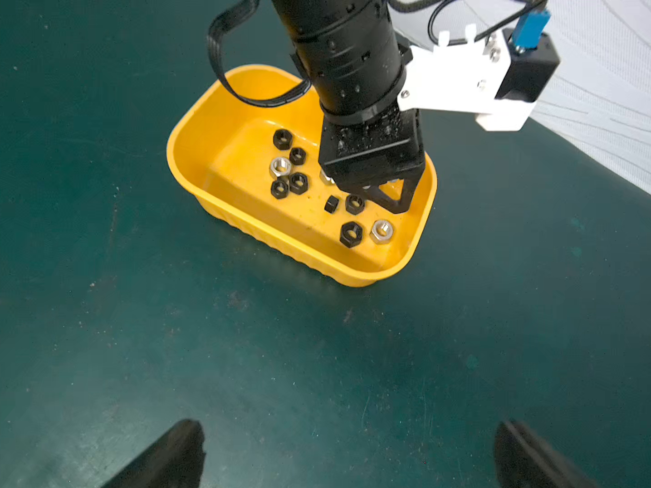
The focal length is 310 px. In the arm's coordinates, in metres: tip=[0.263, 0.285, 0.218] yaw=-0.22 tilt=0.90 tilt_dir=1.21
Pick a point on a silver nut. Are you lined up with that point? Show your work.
Silver nut: at (381, 229)
Spot straight below the gripper: (305, 421)
Error right in the image ≈ 0.075 m
Error up in the image ≈ 0.190 m
Image right, in the arm's axes = (cos(yaw), sin(yaw)) = (cos(-0.22), sin(-0.22)) = (0.976, -0.218)
Image up, in the arm's axes = (-sin(yaw), cos(yaw)) = (0.218, 0.976)
Move = error right × image right + error up × image up = 0.075 × (0.976, -0.218) + 0.190 × (0.218, 0.976) = (0.115, 0.169) m
Target = tip + move = (0.263, 0.285) + (0.115, 0.169) = (0.378, 0.454) m
Length of the move = √(0.115² + 0.169²) = 0.204 m
Lined up (within 0.02 m)? 0.204 ≥ 0.02, so no
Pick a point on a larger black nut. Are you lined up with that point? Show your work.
Larger black nut: at (354, 207)
Spot straight below the gripper: (305, 421)
Error right in the image ≈ 0.042 m
Error up in the image ≈ 0.213 m
Image right, in the arm's axes = (cos(yaw), sin(yaw)) = (cos(-0.22), sin(-0.22)) = (0.976, -0.218)
Image up, in the arm's axes = (-sin(yaw), cos(yaw)) = (0.218, 0.976)
Move = error right × image right + error up × image up = 0.042 × (0.976, -0.218) + 0.213 × (0.218, 0.976) = (0.087, 0.199) m
Target = tip + move = (0.263, 0.285) + (0.087, 0.199) = (0.350, 0.484) m
Length of the move = √(0.087² + 0.199²) = 0.217 m
Lined up (within 0.02 m)? 0.217 ≥ 0.02, so no
